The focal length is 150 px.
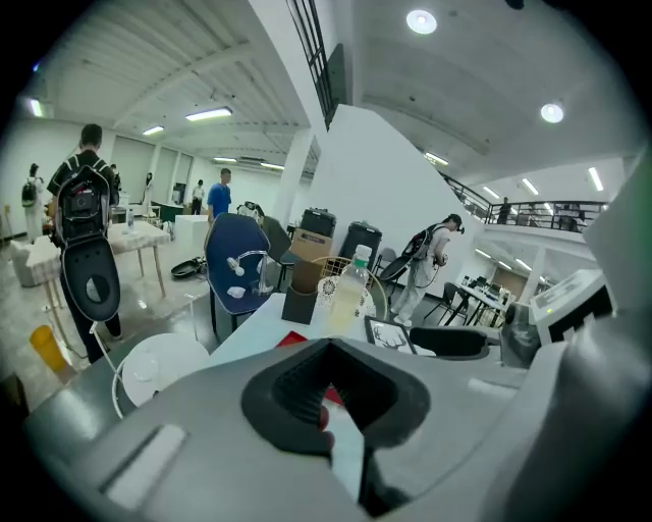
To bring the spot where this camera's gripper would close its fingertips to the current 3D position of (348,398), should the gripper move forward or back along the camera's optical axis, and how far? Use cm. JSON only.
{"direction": "back", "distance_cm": 3.4}

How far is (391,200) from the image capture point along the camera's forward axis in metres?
2.803

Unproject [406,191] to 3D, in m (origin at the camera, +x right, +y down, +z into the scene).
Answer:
(1.590, -1.439, 2.731)

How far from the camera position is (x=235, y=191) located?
4.439 metres

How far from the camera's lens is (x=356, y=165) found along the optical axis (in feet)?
8.970

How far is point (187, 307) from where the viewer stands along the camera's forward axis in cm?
121.4

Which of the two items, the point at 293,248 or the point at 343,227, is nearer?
the point at 293,248

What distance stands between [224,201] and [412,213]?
3507 mm

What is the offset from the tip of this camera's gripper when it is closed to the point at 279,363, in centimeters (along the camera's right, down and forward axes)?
(-3.1, -0.5, -4.5)

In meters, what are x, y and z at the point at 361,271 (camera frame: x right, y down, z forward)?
(0.084, 0.023, 0.383)

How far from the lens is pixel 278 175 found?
426.6 centimetres

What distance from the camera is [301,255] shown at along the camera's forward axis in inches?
93.17

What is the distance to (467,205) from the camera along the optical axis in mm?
3892

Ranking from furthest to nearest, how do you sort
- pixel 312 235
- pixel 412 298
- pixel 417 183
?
pixel 417 183, pixel 312 235, pixel 412 298

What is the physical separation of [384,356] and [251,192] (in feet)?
18.124

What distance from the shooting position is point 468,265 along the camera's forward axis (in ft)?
15.878

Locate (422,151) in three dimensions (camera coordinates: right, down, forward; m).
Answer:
(3.371, -3.980, 4.274)

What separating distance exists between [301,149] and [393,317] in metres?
2.893

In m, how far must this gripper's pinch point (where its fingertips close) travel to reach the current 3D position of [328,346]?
0.014

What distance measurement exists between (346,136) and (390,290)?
3.280m

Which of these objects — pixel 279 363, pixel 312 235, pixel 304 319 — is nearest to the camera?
pixel 279 363

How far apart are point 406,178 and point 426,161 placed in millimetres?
636

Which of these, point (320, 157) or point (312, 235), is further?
point (320, 157)

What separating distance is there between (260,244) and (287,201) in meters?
1.540

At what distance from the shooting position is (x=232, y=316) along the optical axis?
0.659 m

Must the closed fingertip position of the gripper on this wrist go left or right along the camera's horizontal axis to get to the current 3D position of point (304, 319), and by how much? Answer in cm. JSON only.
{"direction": "left", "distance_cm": 7.2}

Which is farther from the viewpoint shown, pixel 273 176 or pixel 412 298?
pixel 273 176
